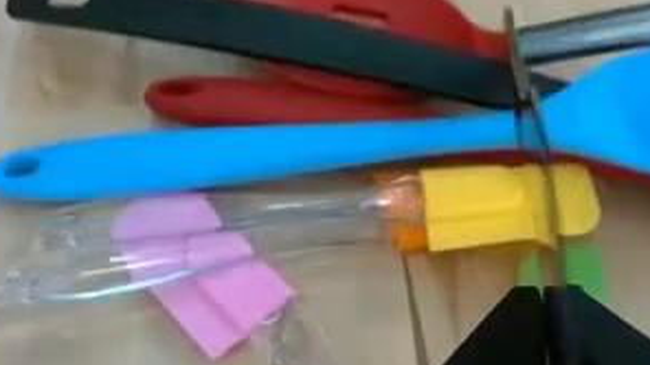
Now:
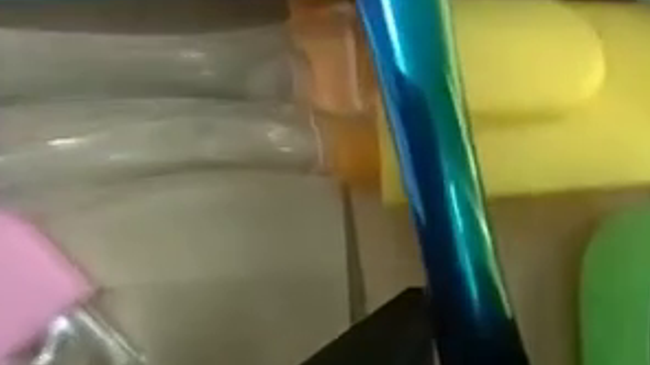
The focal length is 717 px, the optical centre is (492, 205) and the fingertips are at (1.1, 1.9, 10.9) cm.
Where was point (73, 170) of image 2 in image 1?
[287, 245]
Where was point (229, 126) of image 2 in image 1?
[351, 226]
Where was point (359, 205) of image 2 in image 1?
[410, 260]
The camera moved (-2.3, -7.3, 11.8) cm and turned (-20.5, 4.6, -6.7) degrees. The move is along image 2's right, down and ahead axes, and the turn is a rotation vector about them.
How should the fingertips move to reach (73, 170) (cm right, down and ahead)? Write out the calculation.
Match in image 1: (287, 245)
Lens distortion: small
Without the rotation = (287, 245) rotated by (20.5, -4.6, 6.7) degrees = (222, -51)
Parallax in y = -51 - 170 = -221 px
Pixels from centre = -51 - 205 = -256 px
Depth = (focal length · move down - pixels from centre · move ahead) / parallax = (717 · (-7.3) - (-256) · 11.8) / (-221) = (-5234.1 - (-3020.8)) / (-221) = -2213.3 / (-221) = 10.0 cm
Right of the camera = (x - centre x) · depth / focal length = (73 - 492) · 10.0 / 717 = -5.8 cm
Down from the camera = (y - centre y) · depth / focal length = (170 - 205) · 10.0 / 717 = -0.5 cm
From the fingertips = (right, down, depth) - fingertips = (-5.8, -0.5, 10.0) - (1.1, 1.9, 10.9) = (-6.9, -2.4, -0.9) cm
Between the fingers? no
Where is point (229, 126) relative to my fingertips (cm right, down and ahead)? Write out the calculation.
Match in image 1: (351, 226)
Lens distortion: small
Without the rotation = (351, 226) rotated by (20.5, -4.6, 6.7) degrees = (293, -63)
Parallax in y = -63 - 126 = -189 px
Pixels from centre = -63 - 205 = -268 px
Depth = (focal length · move down - pixels from centre · move ahead) / parallax = (717 · (-7.3) - (-268) · 11.8) / (-189) = (-5234.1 - (-3162.4)) / (-189) = -2071.7 / (-189) = 11.0 cm
Right of the camera = (x - centre x) · depth / focal length = (229 - 492) · 11.0 / 717 = -4.0 cm
Down from the camera = (y - centre y) · depth / focal length = (126 - 205) · 11.0 / 717 = -1.2 cm
From the fingertips = (right, down, depth) - fingertips = (-4.0, -1.2, 11.0) - (1.1, 1.9, 10.9) = (-5.1, -3.1, 0.1) cm
Between the fingers? no
